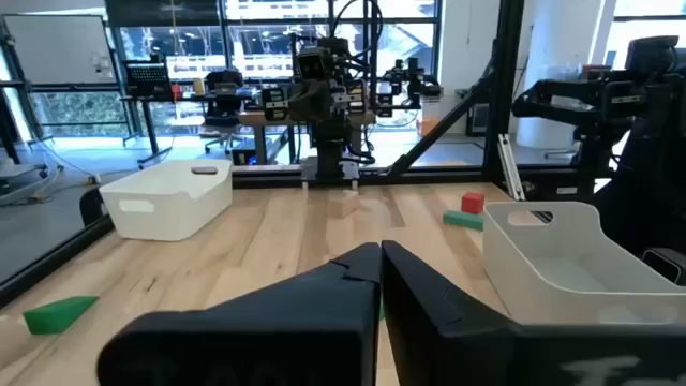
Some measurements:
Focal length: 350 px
Find the distance between point column 386, row 101 and the camera. Give it in centimeters.

237 centimeters

Work out how far point column 188, row 295 is from the camera's viewpoint. Give it in centimeters.

41 centimeters

Estimate depth: point column 34, row 82. Give it in centimeters.

371 centimeters

how far away is point column 5, row 90 from the camera in this shot
Give it in centimeters.

355 centimeters

Could you work out the distance between point column 312, row 196 and point column 276, row 71 (centimeters)?

367 centimeters

Let me know the depth of point column 276, row 71. Give it in centimeters.

400 centimeters

Is point column 92, row 243 more distant from the camera than 20 centimeters?

Yep

